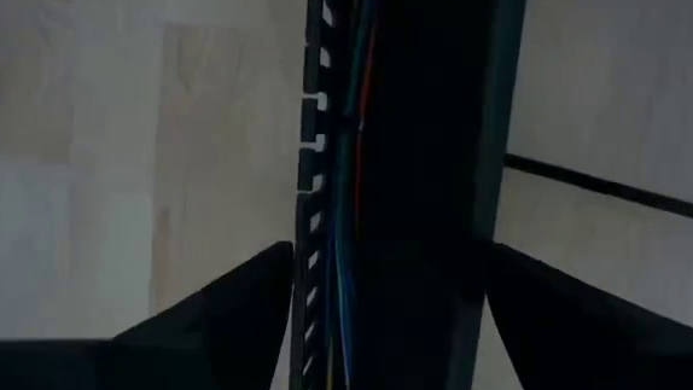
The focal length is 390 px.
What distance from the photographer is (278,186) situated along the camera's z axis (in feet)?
0.551

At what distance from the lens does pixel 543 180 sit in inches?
5.92

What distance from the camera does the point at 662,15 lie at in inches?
5.35

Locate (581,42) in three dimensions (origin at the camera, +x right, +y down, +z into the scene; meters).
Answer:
(0.087, -0.056, 0.142)

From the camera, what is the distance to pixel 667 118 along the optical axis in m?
0.140

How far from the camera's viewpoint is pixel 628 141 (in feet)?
0.470

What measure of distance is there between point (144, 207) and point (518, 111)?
0.166m

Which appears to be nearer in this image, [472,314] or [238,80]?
[472,314]

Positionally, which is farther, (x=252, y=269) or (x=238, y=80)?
(x=238, y=80)

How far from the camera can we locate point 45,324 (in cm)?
19.8

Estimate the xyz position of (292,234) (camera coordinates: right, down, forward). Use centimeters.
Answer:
(-2.3, 1.7, 17.0)

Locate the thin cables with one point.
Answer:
[349, 151]

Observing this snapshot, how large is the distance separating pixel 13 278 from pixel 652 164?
291 millimetres

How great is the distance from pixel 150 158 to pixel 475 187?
145mm

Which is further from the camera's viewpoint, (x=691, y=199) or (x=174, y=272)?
(x=174, y=272)

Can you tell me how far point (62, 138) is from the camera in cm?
18.2

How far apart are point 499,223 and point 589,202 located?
34 millimetres

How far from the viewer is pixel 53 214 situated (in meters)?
0.189
